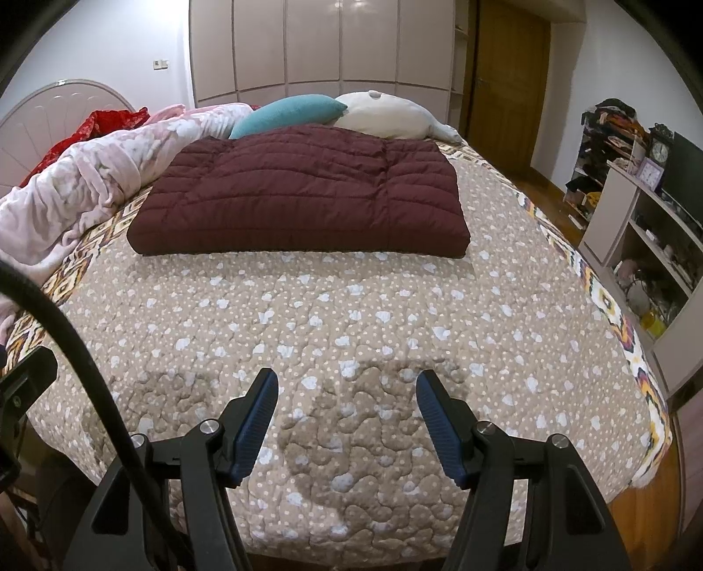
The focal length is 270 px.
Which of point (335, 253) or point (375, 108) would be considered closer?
point (335, 253)

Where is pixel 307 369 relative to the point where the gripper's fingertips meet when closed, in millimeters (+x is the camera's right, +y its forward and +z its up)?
(-34, 90, -19)

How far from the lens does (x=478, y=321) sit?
0.824 ft

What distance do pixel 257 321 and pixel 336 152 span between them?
287 mm

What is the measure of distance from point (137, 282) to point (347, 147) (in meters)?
0.387

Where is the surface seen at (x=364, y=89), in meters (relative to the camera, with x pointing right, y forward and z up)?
(0.134, 1.557, 1.607)

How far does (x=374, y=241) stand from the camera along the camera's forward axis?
0.309 meters

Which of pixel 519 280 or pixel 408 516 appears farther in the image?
pixel 519 280

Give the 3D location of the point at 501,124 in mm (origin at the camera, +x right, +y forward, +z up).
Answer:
(1608, 2008, 1855)

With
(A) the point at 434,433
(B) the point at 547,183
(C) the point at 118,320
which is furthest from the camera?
(B) the point at 547,183

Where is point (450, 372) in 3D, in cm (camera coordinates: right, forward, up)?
(8.8, 21.4, -6.0)

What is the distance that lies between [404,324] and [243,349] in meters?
0.151

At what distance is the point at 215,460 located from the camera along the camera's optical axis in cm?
6.2

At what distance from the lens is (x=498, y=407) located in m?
0.188

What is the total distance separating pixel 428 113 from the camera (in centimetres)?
77.1

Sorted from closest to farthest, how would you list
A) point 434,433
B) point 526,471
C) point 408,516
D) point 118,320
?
point 526,471 < point 434,433 < point 408,516 < point 118,320

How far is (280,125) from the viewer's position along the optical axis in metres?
0.725

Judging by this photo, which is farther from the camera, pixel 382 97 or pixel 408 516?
pixel 382 97

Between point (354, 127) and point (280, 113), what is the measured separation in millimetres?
255

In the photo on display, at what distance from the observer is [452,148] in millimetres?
783

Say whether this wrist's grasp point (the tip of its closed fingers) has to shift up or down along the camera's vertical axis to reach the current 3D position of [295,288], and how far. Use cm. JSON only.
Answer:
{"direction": "up", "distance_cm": 5.2}

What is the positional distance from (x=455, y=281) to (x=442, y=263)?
3.4cm

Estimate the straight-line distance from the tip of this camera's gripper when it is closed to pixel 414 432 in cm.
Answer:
9.4

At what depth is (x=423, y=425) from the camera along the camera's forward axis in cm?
18.6

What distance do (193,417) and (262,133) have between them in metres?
0.490

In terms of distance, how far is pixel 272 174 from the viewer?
307 millimetres

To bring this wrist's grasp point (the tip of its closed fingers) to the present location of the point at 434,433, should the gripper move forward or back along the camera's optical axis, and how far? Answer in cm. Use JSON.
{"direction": "back", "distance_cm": 4.3}
